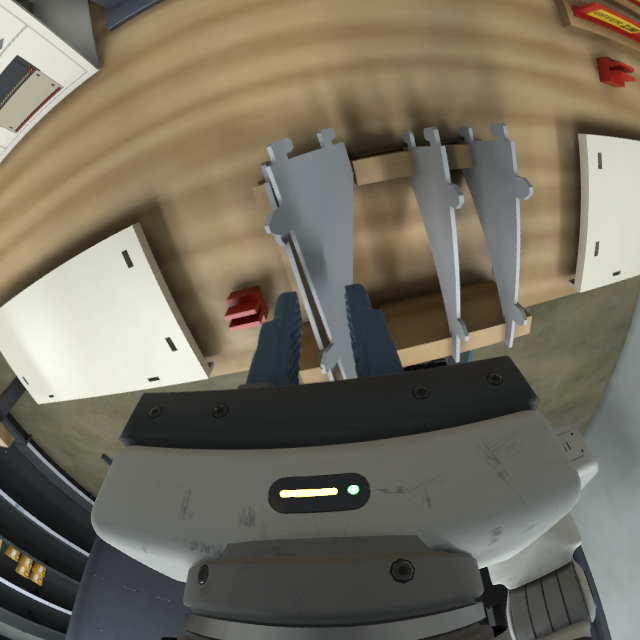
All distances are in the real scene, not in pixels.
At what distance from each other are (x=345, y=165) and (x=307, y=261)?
83 millimetres

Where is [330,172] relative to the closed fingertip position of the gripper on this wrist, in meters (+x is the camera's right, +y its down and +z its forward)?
(0.005, -0.087, 0.018)

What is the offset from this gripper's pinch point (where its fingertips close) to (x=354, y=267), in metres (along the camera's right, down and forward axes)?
(0.030, -0.039, 0.105)

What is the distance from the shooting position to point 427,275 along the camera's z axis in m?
0.273

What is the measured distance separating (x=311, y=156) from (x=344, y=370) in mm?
146

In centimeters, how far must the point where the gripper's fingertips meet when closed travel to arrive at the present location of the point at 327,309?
2.8

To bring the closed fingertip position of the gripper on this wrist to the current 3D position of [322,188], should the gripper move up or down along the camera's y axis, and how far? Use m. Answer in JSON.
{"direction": "up", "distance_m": 0.073}

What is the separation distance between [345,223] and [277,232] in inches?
2.64

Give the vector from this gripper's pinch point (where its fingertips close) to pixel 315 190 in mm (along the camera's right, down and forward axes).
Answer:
(-4, -69, 7)

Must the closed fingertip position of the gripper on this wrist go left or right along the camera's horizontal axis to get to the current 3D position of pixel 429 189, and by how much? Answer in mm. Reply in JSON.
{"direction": "right", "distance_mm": 74}

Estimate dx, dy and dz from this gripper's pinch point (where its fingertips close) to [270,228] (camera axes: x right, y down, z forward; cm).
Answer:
(-2.6, -3.7, -1.8)

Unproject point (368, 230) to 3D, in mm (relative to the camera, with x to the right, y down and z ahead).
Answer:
(42, -77, 251)

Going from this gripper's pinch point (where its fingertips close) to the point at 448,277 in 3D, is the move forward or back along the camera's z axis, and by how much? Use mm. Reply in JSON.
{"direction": "forward", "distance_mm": 36}

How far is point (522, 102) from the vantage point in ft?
0.607

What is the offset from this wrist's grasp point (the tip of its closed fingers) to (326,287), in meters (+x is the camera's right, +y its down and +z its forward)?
(0.003, -0.012, 0.025)

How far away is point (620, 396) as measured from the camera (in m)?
1.304

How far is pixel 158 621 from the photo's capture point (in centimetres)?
87.7

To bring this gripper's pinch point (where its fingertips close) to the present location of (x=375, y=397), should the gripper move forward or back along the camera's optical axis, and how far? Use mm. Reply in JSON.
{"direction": "back", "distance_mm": 93}

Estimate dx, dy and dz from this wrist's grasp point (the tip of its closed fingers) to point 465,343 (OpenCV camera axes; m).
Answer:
(0.115, 0.027, 0.059)

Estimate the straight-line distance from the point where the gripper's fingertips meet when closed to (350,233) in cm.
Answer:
7.0
